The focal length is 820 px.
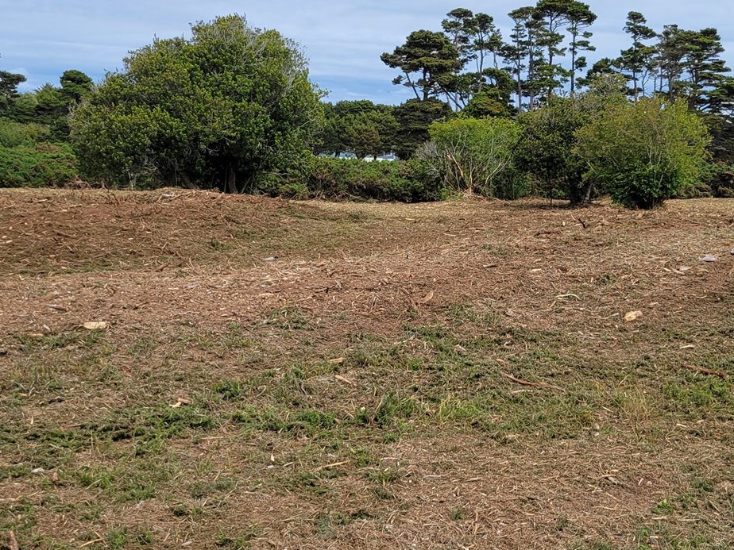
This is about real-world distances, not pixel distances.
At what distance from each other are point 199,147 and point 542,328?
37.0 ft

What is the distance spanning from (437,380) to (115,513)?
6.96 feet

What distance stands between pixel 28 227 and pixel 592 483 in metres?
7.26

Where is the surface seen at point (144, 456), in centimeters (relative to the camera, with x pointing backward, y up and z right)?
(-444, -93, -113)

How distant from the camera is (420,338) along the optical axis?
231 inches

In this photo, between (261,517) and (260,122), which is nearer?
(261,517)

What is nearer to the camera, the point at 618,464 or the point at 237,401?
the point at 618,464

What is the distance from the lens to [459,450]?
14.5ft

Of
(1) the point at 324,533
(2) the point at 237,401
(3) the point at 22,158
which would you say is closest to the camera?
(1) the point at 324,533

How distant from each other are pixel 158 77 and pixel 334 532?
1341cm

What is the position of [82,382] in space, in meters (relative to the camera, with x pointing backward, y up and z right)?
(-5.24, -0.64, -1.72)

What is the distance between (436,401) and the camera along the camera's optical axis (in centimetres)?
501

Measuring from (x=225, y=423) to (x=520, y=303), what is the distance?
8.72 ft

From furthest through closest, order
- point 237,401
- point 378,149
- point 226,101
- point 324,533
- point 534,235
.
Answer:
point 378,149 → point 226,101 → point 534,235 → point 237,401 → point 324,533

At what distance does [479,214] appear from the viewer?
13.9m

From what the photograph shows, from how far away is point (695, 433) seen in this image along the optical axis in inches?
175

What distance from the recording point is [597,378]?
5183 millimetres

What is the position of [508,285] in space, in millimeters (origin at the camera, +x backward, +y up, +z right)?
(-6807, -80, 1189)

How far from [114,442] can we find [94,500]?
1.98ft

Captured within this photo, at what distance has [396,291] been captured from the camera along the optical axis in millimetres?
6716

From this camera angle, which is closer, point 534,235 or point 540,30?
point 534,235

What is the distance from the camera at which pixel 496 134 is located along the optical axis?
23.3 meters

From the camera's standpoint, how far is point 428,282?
272 inches
